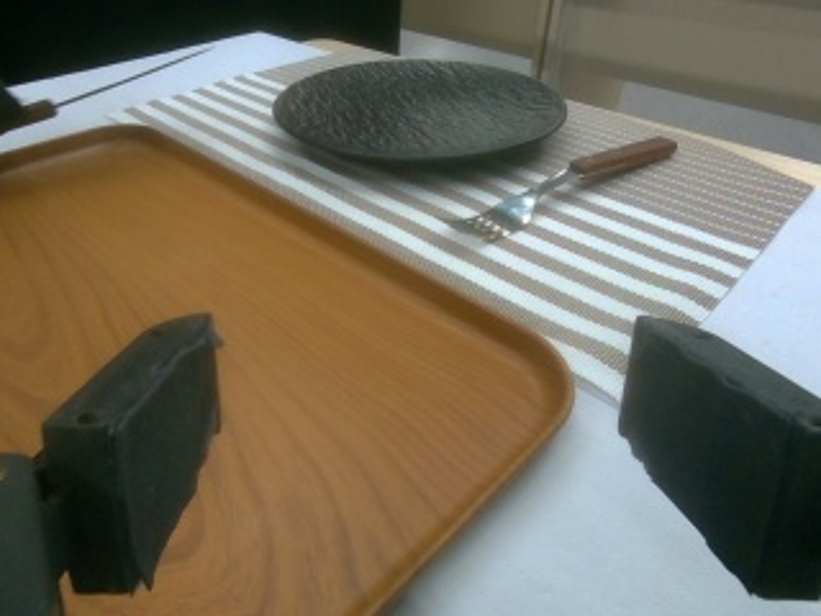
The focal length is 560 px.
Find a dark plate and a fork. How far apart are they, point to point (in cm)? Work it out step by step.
Dark plate: at (393, 109), depth: about 42.3 cm
Fork: at (506, 216), depth: about 31.5 cm
Difference in the image plane: about 11.6 cm
Depth difference = 42.3 - 31.5 = 10.8 cm
Total distance = sqrt(difference in the image plane^2 + depth difference^2) = sqrt(11.6^2 + 10.8^2) = 15.8 cm
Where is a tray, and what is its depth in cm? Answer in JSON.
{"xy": [11, 260], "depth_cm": 28.1}
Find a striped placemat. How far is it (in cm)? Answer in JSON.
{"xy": [642, 245], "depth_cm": 29.3}
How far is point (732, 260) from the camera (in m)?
0.282
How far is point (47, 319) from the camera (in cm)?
24.4
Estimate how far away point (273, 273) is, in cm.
27.0
